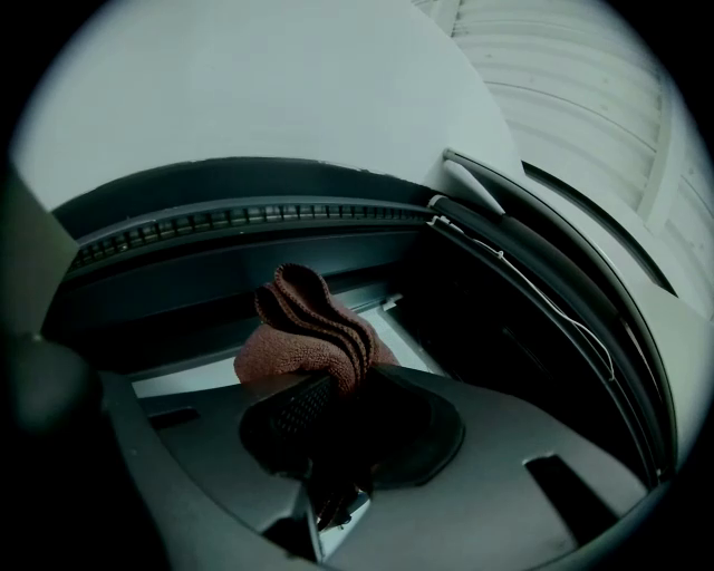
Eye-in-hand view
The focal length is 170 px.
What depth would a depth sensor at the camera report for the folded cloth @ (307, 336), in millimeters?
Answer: 96mm
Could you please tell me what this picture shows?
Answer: It shows a close wrist-camera view of a dark gripper with a folded reddish-brown cloth at its jaws.
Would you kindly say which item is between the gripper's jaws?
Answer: A reddish-brown cloth is between the gripper's dark jaws.
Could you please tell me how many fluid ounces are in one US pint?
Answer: 16 US fluid ounces
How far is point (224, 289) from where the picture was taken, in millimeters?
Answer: 143mm
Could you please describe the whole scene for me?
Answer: Seen through a round, wide-angle lens, a dark gripper at the bottom has a bunched, brownish textile at its tips. Behind it are a dark ribbed strip and a large pale surface, with dark curved bars and a thin white cord on the right. A pale, ridged surface fills the upper right, and the corners of the picture are black.
